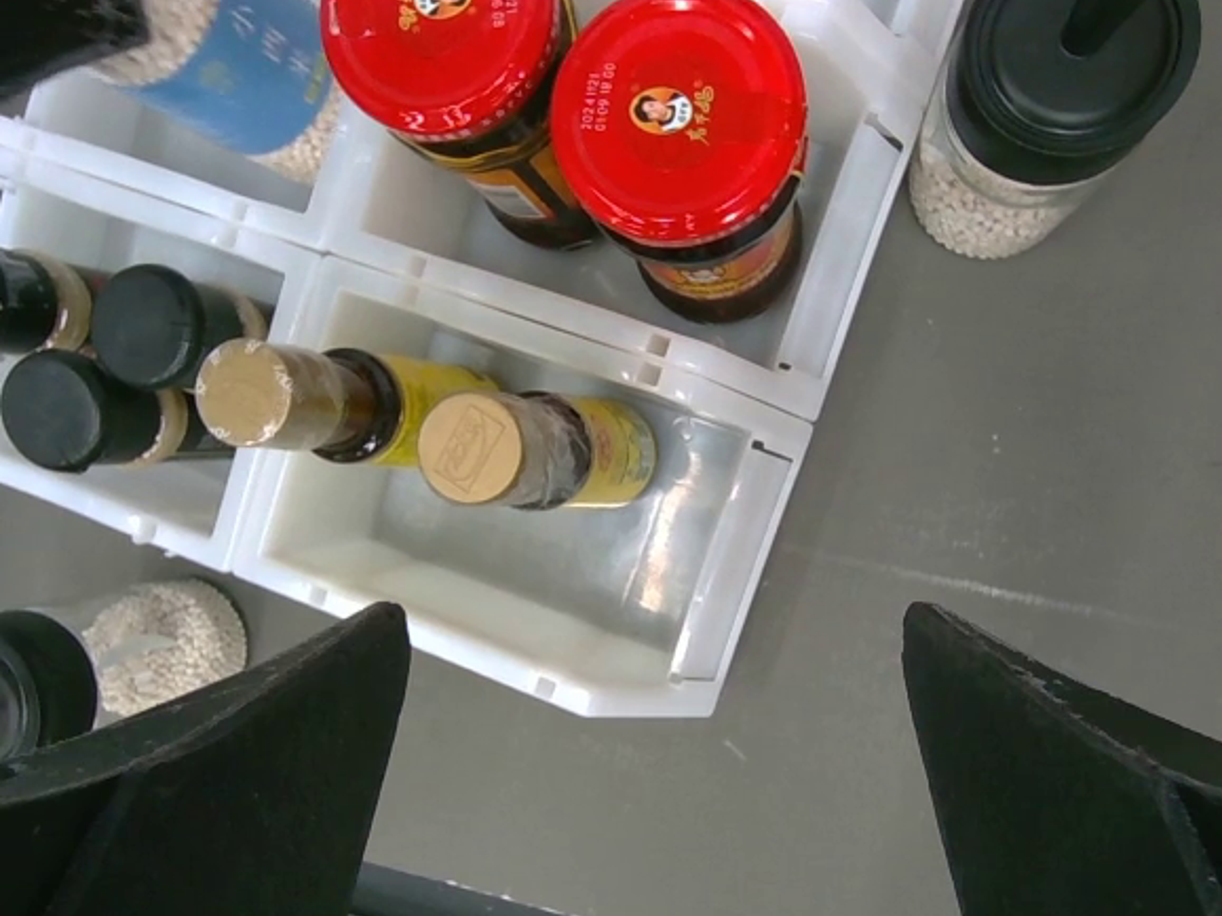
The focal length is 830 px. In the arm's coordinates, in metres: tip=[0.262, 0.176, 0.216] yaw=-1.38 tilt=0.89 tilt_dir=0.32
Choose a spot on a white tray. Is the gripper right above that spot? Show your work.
White tray: at (383, 210)
Going straight down, the gripper lands at: (727, 567)
Offset right in the image: about -0.121 m
Offset up in the image: about 0.127 m
Image right, in the arm's axes = (cos(yaw), sin(yaw)) = (cos(-1.38), sin(-1.38)) = (0.190, -0.982)
Image up, in the arm's axes = (-sin(yaw), cos(yaw)) = (0.982, 0.190)
Move = offset right * image right + offset up * image up = -0.121 * (0.190, -0.982) + 0.127 * (0.982, 0.190) = (0.102, 0.143) m
Target = tip + move = (0.262, 0.176) + (0.102, 0.143) = (0.364, 0.319) m
Distance to move = sqrt(0.102^2 + 0.143^2) = 0.176 m
Lined up (within 0.02 m)? 0.176 >= 0.02, so no
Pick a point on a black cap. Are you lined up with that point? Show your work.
Black cap: at (1062, 79)
Going straight down, the gripper lands at: (727, 567)
Offset right in the image: about 0.096 m
Offset up in the image: about 0.138 m
Image right, in the arm's axes = (cos(yaw), sin(yaw)) = (cos(-1.38), sin(-1.38)) = (0.190, -0.982)
Image up, in the arm's axes = (-sin(yaw), cos(yaw)) = (0.982, 0.190)
Move = offset right * image right + offset up * image up = 0.096 * (0.190, -0.982) + 0.138 * (0.982, 0.190) = (0.154, -0.068) m
Target = tip + move = (0.262, 0.176) + (0.154, -0.068) = (0.416, 0.108) m
Distance to move = sqrt(0.154^2 + (-0.068)^2) = 0.168 m
Lined up (within 0.02 m)? 0.168 >= 0.02, so no
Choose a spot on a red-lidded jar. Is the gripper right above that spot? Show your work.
Red-lidded jar: at (682, 89)
Going straight down, the gripper lands at: (727, 567)
Offset right in the image: about -0.003 m
Offset up in the image: about 0.126 m
Image right, in the arm's axes = (cos(yaw), sin(yaw)) = (cos(-1.38), sin(-1.38)) = (0.190, -0.982)
Image up, in the arm's axes = (-sin(yaw), cos(yaw)) = (0.982, 0.190)
Move = offset right * image right + offset up * image up = -0.003 * (0.190, -0.982) + 0.126 * (0.982, 0.190) = (0.123, 0.027) m
Target = tip + move = (0.262, 0.176) + (0.123, 0.027) = (0.385, 0.203) m
Distance to move = sqrt(0.123^2 + 0.027^2) = 0.126 m
Lined up (within 0.02 m)? 0.126 >= 0.02, so no
